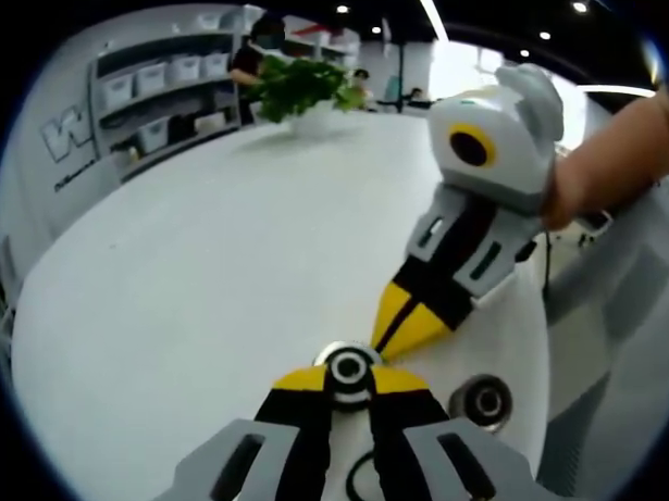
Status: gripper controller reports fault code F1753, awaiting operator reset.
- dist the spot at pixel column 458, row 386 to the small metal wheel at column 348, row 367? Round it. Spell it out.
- three inches
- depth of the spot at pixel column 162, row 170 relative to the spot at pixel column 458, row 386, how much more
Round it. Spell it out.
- nineteen inches
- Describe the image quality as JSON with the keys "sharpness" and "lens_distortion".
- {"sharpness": "somewhat blurry", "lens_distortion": "strong fisheye"}
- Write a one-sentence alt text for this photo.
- Yellow-tipped grippers work with small round metal parts on a white table, with a potted plant and shelves in the background.
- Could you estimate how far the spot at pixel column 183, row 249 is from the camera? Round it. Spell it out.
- ten inches
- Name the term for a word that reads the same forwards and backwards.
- Palindrome
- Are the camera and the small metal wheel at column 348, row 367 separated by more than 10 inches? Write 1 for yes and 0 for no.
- 0
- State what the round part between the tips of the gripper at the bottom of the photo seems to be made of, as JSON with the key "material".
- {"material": "metal"}
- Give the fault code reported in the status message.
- F1753
